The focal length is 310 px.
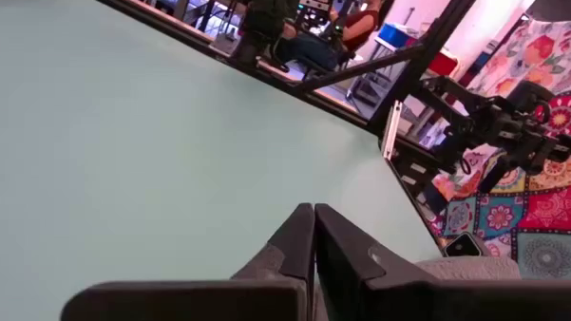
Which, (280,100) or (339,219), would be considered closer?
(339,219)

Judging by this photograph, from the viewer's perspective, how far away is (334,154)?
557 millimetres

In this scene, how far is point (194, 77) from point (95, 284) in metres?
0.386

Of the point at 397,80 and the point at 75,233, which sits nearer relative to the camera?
the point at 75,233

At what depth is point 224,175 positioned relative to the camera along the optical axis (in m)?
0.345

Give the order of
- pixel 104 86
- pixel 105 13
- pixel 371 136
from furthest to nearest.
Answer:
pixel 371 136 → pixel 105 13 → pixel 104 86

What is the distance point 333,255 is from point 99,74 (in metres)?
0.405

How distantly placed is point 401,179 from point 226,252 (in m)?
0.459

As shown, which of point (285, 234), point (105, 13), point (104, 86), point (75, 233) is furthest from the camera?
point (105, 13)

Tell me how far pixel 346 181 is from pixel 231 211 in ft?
0.786

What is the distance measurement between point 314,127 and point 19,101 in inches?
17.65

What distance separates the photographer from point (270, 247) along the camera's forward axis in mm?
72

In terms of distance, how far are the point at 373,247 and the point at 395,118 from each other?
2.358 feet

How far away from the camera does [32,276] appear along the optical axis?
0.580 feet

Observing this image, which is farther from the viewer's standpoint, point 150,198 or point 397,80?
point 397,80

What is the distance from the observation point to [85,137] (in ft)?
0.929

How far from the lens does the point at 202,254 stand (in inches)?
9.78

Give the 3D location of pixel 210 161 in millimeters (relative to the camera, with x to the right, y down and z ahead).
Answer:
(-85, 2, 351)

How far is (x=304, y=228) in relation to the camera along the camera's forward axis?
0.083m

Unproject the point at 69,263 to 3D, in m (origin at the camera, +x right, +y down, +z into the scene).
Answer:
(-0.137, 0.066, 0.192)

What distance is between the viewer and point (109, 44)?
0.454 metres

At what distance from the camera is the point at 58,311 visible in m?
0.173

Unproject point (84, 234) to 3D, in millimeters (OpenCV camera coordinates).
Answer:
(-141, 52, 212)
